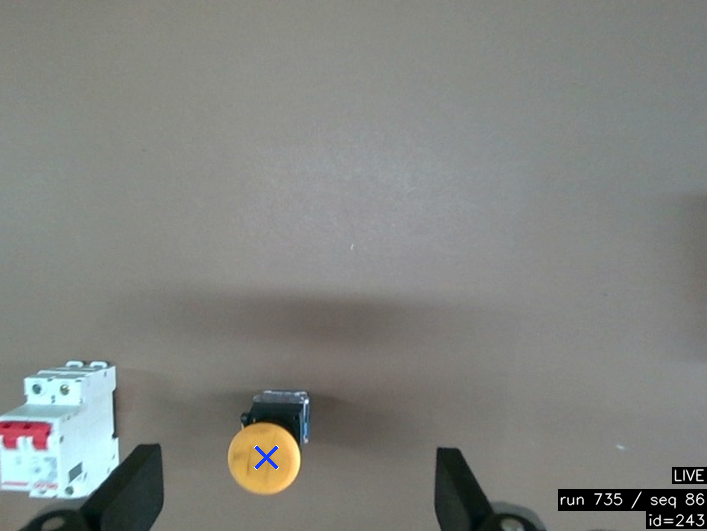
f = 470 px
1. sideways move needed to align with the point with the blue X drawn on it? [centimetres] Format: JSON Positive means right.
{"right_cm": -2.5}
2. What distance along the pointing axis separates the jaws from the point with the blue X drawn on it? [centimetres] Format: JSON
{"estimate_cm": 7.9}
